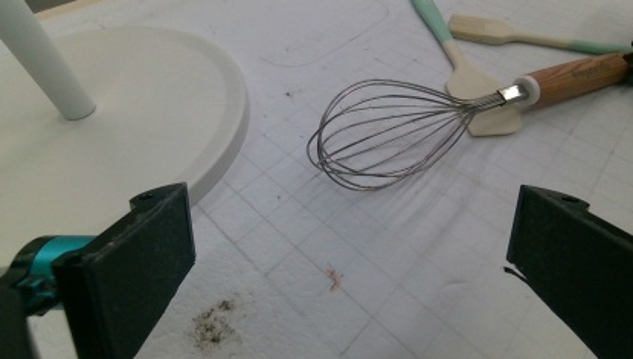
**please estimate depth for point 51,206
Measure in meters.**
Approximately 0.164 meters.

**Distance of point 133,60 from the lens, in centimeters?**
I'd say 24.2 centimeters.

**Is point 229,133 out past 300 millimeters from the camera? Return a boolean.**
False

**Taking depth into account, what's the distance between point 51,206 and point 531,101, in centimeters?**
approx 28.2 centimeters

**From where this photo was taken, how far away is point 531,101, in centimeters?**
It's about 21.1 centimeters away.

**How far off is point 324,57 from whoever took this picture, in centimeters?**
26.4 centimeters from the camera.

